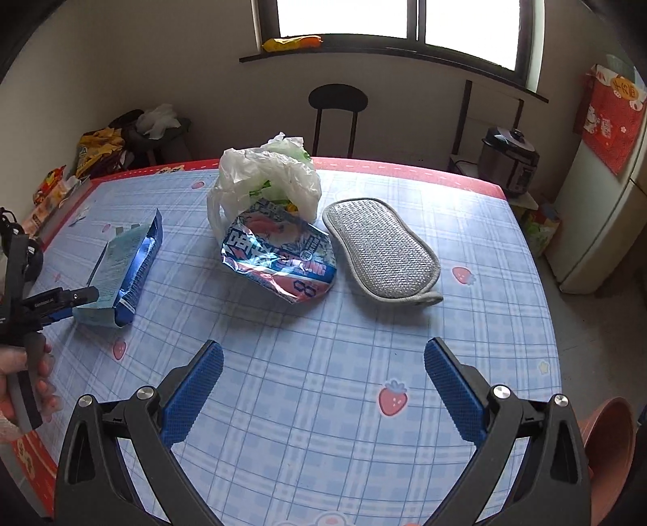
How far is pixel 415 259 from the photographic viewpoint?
0.801 ft

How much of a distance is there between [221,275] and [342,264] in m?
0.138

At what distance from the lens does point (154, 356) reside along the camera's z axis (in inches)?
8.13

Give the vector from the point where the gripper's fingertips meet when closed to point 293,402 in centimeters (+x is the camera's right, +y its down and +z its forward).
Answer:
(-2.4, 7.3, 5.4)

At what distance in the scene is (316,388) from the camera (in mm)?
190

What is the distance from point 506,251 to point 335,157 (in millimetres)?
1074

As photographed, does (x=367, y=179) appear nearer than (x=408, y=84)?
Yes

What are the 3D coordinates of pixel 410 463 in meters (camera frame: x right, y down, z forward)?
(0.070, 0.153, 0.142)

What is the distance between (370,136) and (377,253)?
1.070 meters

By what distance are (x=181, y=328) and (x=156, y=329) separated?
35 millimetres

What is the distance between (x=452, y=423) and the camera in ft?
0.518

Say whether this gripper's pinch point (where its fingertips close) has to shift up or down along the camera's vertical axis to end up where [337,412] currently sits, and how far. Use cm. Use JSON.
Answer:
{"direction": "down", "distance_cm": 7.8}

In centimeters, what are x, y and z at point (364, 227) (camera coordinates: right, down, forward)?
(4.9, -4.7, 27.6)

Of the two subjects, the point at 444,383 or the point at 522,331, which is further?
the point at 522,331

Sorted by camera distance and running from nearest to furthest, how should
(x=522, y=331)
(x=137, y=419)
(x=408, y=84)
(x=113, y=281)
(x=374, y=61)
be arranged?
(x=137, y=419)
(x=522, y=331)
(x=113, y=281)
(x=374, y=61)
(x=408, y=84)

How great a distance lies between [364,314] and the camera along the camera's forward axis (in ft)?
0.756

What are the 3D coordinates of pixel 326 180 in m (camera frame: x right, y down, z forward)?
(0.008, -0.141, 0.376)

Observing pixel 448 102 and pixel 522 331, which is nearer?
pixel 522 331

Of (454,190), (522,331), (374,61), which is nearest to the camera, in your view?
(522,331)

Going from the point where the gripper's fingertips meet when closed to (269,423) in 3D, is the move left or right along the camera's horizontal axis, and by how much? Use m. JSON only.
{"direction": "left", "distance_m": 0.044}

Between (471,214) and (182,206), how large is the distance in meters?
0.461

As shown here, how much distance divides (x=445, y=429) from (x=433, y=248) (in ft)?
0.660

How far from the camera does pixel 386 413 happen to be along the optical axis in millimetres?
172

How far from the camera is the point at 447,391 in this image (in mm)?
82

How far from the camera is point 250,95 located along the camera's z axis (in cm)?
92.9

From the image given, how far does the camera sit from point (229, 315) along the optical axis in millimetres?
236

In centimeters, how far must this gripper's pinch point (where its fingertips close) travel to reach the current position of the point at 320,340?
9.1
